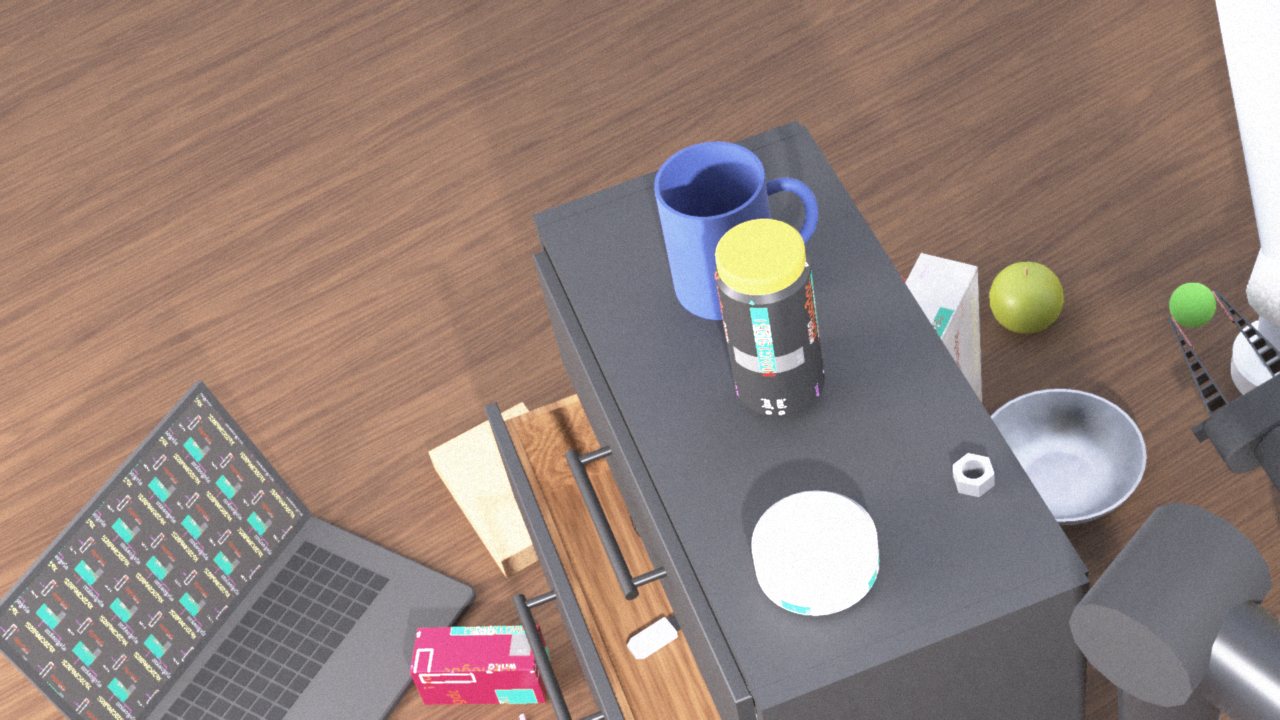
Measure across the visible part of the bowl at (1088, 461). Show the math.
Actual span ≈ 14.2 cm
Endpoints: (1043, 390), (1117, 506)
Apparent span = √((1117 − 1043)² + (506 − 390)²) = 138 px
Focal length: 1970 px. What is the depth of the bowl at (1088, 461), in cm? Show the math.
Depth = focal length × actual span / apparent span = 1970 × 14.2 / 138 = 202.7 cm
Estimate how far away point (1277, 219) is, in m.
1.821
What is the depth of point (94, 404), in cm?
224.3
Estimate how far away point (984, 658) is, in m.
1.344
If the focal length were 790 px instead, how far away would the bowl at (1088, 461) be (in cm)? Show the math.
Depth = focal length × actual span / apparent span = 790 × 14.2 / 138 = 81.3 cm
